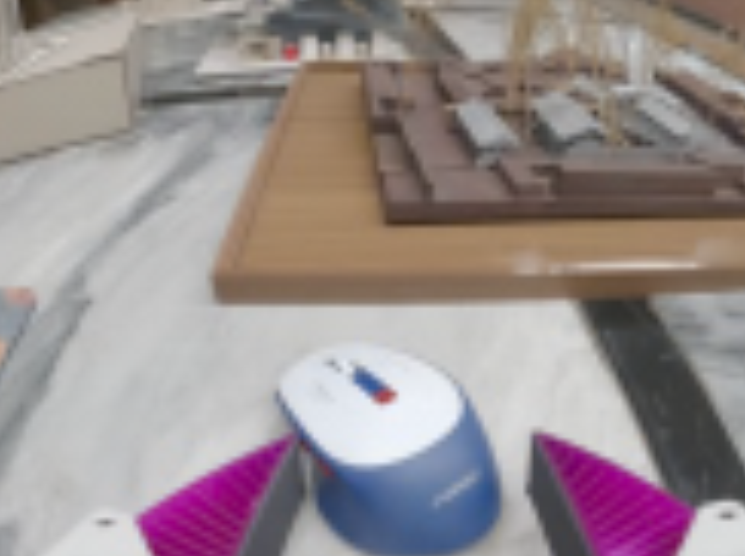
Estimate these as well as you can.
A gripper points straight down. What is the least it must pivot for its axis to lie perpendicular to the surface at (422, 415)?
4 degrees
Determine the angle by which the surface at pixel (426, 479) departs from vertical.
58 degrees
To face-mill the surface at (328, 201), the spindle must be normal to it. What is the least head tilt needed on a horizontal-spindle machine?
90 degrees
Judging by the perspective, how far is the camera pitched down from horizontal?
38 degrees
